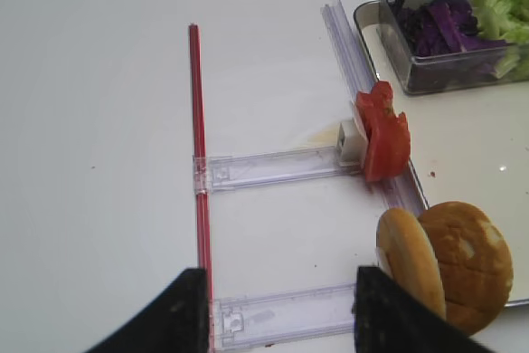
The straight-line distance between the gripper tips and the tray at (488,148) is 0.36 m.
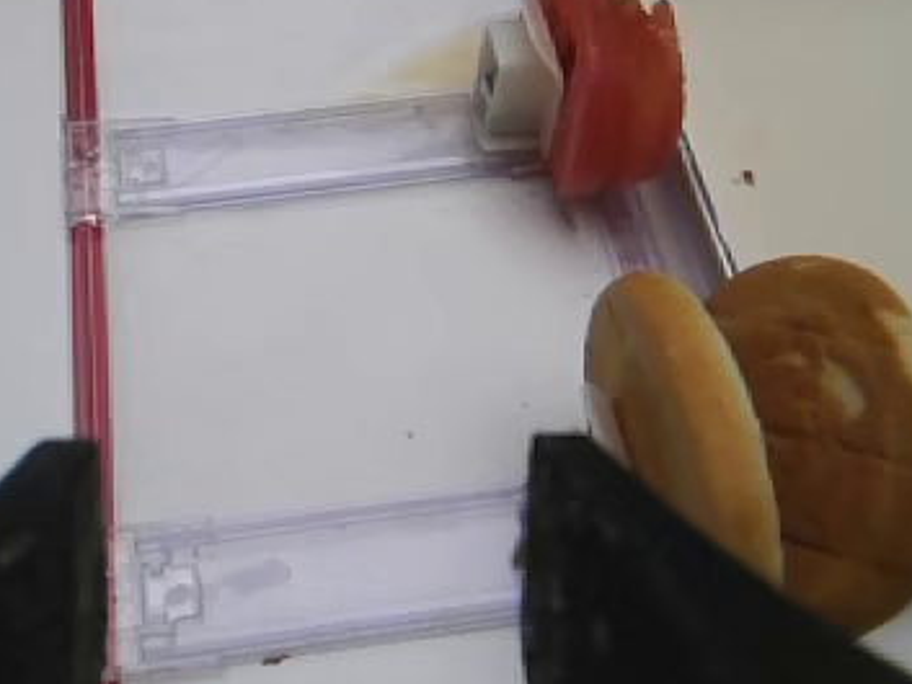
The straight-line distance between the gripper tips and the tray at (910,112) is 0.36 m.
